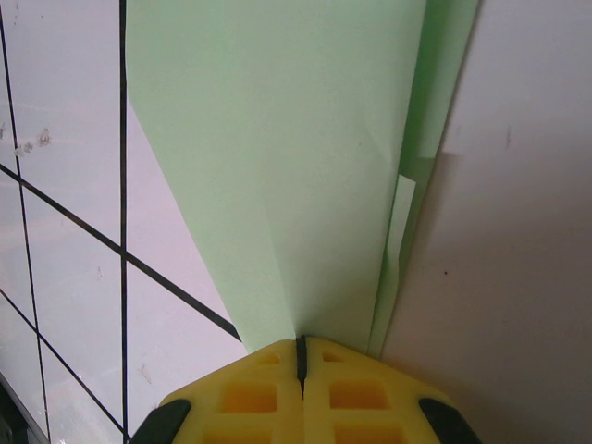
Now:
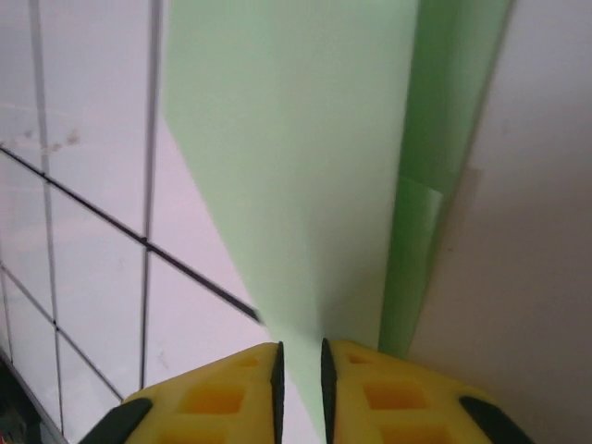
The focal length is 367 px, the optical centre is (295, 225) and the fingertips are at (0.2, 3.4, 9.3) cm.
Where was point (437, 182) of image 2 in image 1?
[409, 170]
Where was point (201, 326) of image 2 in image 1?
[179, 340]
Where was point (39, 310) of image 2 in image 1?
[21, 315]
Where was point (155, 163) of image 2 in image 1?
[127, 163]
